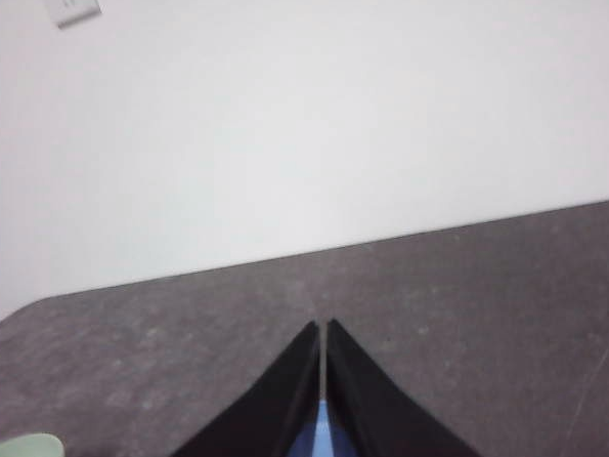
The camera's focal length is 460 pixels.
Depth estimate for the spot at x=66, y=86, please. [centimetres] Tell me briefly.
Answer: The estimated depth of the spot at x=66, y=86 from the camera is 79.0 centimetres.
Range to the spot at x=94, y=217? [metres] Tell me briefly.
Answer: Relative to the camera, the spot at x=94, y=217 sits at a depth of 0.878 metres.
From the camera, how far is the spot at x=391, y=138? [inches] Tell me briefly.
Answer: The spot at x=391, y=138 sits 28.2 inches from the camera.
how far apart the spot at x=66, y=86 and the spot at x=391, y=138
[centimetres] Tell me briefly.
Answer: Straight-line distance, the spot at x=66, y=86 to the spot at x=391, y=138: 54.9 centimetres.
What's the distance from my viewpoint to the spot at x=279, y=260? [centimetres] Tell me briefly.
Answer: The spot at x=279, y=260 lies at roughly 82.1 centimetres from the camera.
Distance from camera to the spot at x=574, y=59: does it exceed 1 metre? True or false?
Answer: false
